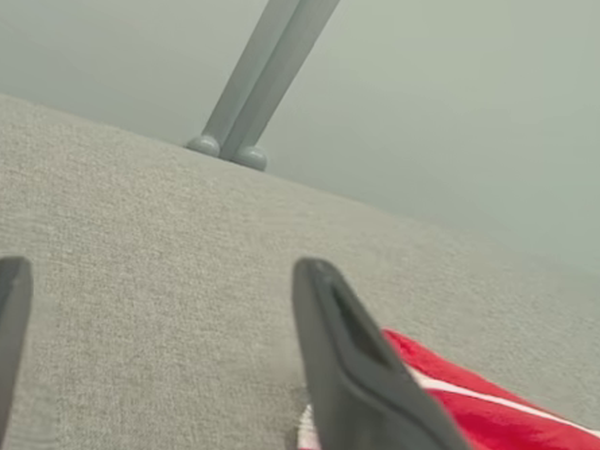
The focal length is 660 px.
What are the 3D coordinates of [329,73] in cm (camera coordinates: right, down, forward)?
(3.0, -16.9, 76.3)

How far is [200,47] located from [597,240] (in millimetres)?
672

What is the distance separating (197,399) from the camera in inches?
9.67

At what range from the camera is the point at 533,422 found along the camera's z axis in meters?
0.325

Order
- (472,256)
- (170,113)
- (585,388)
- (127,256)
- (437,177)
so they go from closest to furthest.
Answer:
(127,256) < (585,388) < (472,256) < (170,113) < (437,177)

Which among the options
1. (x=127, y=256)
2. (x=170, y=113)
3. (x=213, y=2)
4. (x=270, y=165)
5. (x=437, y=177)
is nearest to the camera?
(x=127, y=256)

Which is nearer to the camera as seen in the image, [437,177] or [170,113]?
[170,113]

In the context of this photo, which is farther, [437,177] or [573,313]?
[437,177]

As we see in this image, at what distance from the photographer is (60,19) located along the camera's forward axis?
62.1cm

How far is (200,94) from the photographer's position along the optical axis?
0.721m

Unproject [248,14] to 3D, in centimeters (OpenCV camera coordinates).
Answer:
(-5.3, -21.6, 68.3)

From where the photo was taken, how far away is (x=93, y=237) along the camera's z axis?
0.289 metres

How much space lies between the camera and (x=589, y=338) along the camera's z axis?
494 mm

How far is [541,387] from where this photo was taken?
1.294ft

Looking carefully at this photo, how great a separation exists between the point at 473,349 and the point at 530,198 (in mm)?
626

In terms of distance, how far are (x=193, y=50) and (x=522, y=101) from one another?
16.03 inches

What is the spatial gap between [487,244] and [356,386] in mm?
498

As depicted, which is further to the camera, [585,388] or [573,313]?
[573,313]

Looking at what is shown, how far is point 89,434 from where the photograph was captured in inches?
8.18

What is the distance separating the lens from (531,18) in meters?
0.795

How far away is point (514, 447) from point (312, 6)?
512 millimetres

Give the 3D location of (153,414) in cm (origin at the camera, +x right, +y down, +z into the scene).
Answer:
(-5.2, 6.8, 22.9)
